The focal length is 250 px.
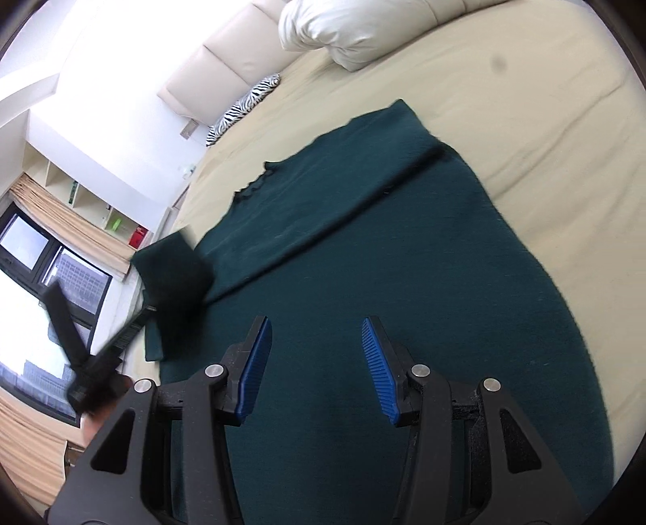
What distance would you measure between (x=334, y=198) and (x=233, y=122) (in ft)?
4.641

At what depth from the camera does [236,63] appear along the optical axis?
1279 mm

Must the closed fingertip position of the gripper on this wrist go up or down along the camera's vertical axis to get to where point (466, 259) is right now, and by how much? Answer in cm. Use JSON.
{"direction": "up", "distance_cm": 3.8}

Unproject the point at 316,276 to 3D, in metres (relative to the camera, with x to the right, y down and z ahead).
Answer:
(0.001, 0.013, 0.241)

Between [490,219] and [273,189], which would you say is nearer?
[490,219]

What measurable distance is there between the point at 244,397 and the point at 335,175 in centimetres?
27.9

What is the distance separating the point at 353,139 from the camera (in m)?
0.319

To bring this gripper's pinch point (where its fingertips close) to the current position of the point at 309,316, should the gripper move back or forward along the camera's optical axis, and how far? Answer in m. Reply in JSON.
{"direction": "forward", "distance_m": 0.094}

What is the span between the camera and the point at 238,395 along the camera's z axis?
6.9 centimetres

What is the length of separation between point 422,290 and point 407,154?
145 mm

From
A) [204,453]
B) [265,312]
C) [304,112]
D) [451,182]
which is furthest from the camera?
[304,112]

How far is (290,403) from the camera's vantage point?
187 millimetres

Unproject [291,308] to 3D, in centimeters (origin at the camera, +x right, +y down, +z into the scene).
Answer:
(-2.3, 4.4, 24.0)

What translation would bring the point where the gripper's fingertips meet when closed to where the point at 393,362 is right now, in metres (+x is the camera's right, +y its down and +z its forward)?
(0.027, -0.001, -0.046)

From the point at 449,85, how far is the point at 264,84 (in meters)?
1.298

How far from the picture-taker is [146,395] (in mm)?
60

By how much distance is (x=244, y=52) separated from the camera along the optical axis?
1223mm

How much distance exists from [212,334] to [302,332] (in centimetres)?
14.5

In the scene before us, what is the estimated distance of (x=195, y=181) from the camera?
114.5 cm

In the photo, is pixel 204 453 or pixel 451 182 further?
pixel 451 182

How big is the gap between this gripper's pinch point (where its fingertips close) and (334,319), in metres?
0.079

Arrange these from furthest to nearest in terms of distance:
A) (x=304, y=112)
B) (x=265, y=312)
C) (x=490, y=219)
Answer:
(x=304, y=112) > (x=265, y=312) > (x=490, y=219)

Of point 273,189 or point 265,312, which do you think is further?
point 273,189

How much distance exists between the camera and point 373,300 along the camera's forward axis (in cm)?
19.2

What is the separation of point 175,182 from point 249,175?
179.2 centimetres

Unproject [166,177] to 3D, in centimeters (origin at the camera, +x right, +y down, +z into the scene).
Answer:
(-131.9, -74.9, 186.6)

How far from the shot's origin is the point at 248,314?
0.898 feet
